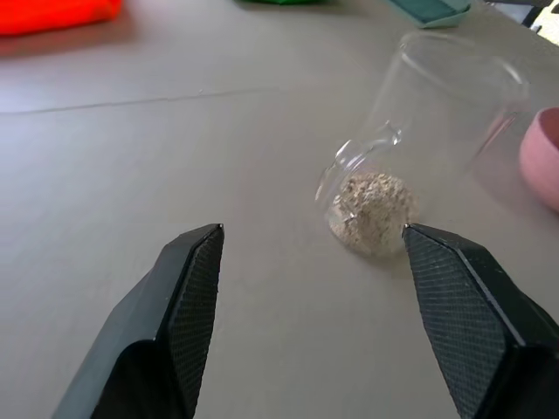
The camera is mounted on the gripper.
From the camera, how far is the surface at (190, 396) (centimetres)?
6.8

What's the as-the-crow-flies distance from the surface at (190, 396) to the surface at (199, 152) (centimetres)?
20.5

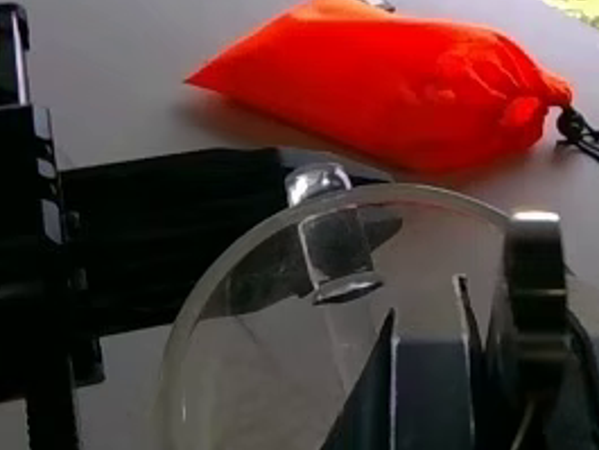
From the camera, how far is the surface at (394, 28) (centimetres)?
48.8

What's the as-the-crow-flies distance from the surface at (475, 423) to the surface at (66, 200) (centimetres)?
14.1

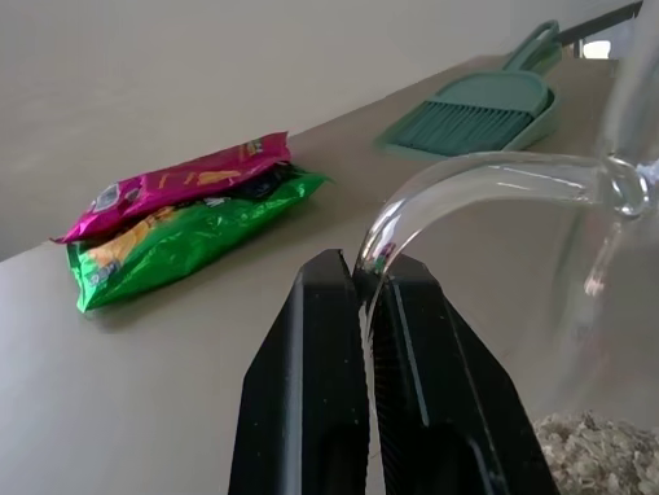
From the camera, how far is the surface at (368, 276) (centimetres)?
8.5

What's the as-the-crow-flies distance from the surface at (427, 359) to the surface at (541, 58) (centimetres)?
49.2

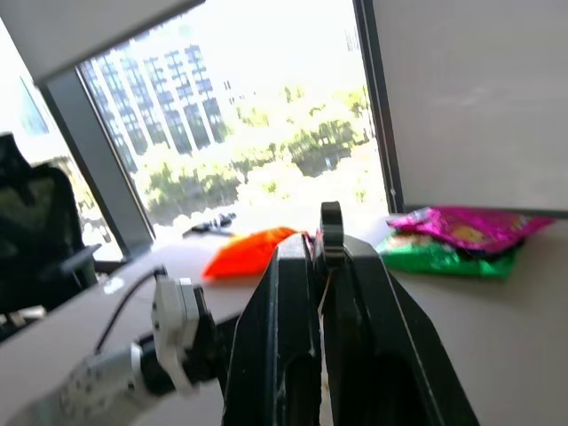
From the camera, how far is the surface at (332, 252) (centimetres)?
7.4

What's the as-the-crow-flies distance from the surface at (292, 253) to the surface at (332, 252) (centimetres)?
1.2

